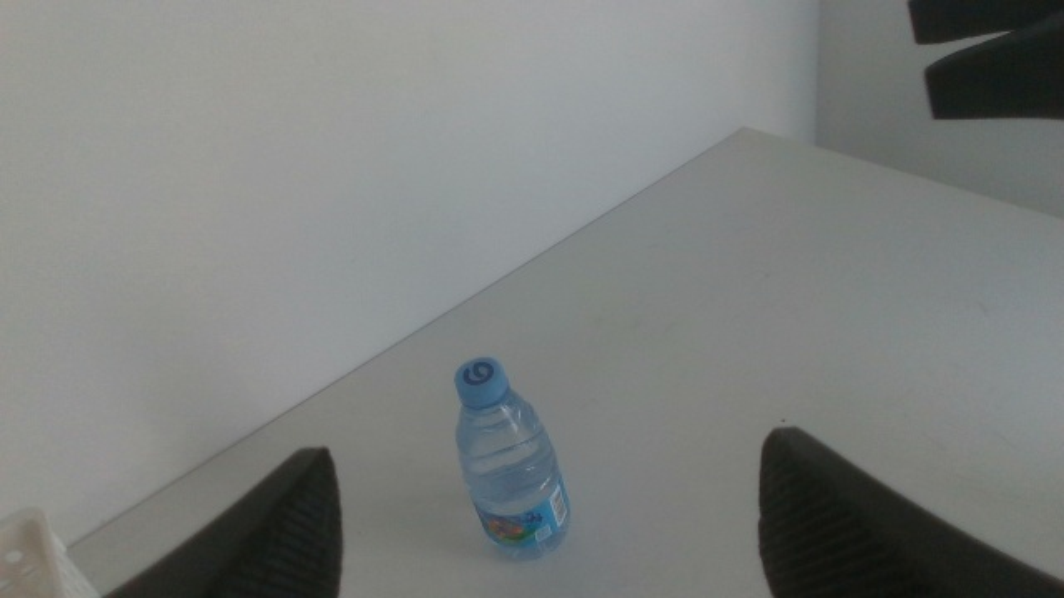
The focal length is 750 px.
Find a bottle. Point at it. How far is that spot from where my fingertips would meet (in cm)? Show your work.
Where the fingertips would meet: pixel (563, 482), depth ≈ 11.9 cm
Bottle: pixel (511, 472), depth ≈ 47.8 cm
Forward = object depth - fingertip depth = 47.8 - 11.9 = 35.9 cm
Right of the fingertips ≈ -2.2 cm
Down from the fingertips ≈ 8.0 cm
Straight-line distance = √(forward² + right² + down²) = √(35.9² + (-2.2)² + 8.0²) = 36.8 cm
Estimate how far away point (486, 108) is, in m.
0.71
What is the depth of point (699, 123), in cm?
89.5
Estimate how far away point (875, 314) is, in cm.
65.4
